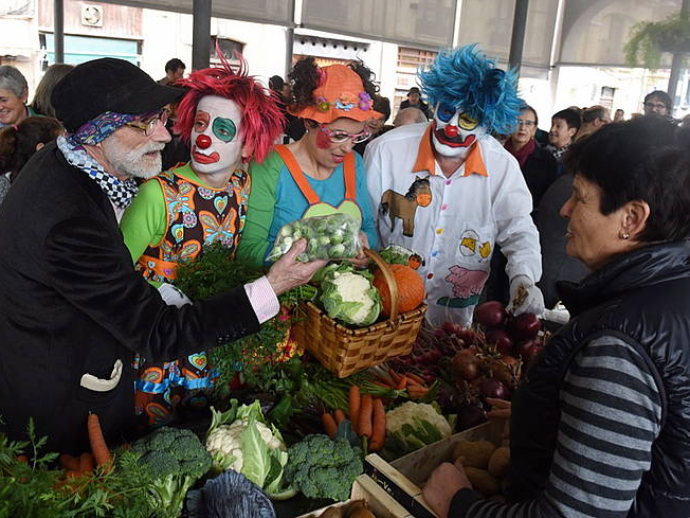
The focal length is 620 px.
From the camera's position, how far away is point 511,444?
1376 mm

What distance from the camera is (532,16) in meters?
11.0

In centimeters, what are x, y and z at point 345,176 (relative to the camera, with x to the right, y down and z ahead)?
(0, -35, 265)

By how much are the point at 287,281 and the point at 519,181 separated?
62.4 inches

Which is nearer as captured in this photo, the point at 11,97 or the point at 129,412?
the point at 129,412

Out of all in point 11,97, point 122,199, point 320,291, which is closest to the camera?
point 122,199

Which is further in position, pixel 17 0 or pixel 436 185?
pixel 17 0

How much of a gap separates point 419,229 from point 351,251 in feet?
3.13

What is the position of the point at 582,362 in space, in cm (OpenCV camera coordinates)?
(43, 19, 112)

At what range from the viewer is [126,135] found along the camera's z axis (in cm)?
170

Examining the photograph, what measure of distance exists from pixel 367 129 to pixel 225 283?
946 millimetres

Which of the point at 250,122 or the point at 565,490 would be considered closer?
the point at 565,490

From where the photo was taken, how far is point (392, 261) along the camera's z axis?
237 cm

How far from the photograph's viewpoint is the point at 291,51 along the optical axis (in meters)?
8.75

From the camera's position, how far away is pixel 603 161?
1.22m

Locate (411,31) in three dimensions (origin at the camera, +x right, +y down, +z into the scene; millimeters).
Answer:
(1029, -3540, 9640)

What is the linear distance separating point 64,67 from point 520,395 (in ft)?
12.6

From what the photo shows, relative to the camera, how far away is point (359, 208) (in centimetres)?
269

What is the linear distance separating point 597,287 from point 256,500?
0.93 meters

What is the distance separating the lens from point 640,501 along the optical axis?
3.78ft

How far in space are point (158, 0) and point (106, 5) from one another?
4.89 meters

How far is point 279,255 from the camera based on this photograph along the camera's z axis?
2.09 m

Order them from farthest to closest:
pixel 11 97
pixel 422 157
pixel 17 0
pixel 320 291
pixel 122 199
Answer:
pixel 17 0 > pixel 11 97 > pixel 422 157 > pixel 320 291 > pixel 122 199
